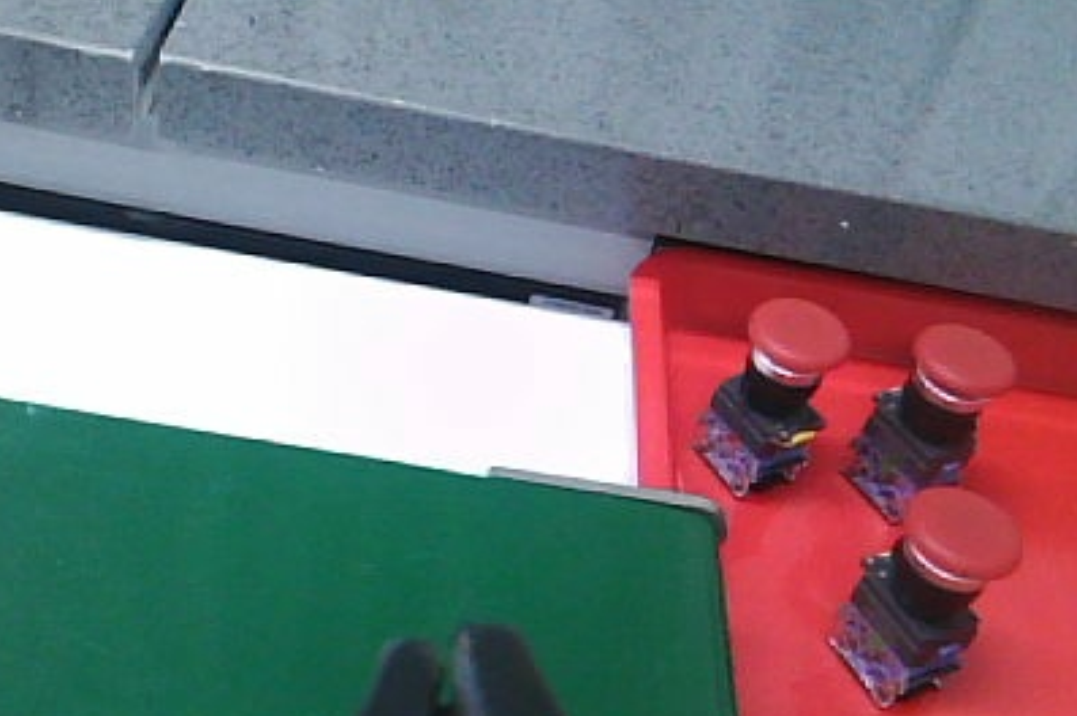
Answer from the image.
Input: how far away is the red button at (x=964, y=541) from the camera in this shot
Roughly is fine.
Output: It's roughly 43 cm from the lens.
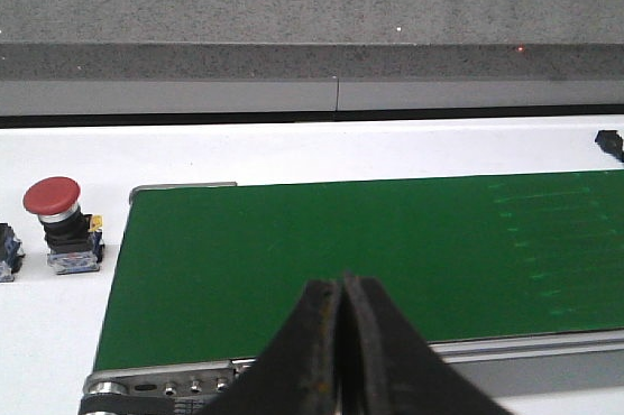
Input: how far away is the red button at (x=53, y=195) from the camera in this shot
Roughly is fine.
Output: It's roughly 40 cm from the lens.
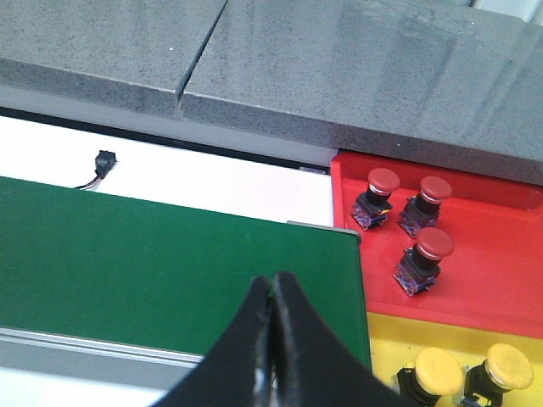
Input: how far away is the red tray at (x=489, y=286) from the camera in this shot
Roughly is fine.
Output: It's roughly 50 cm from the lens.
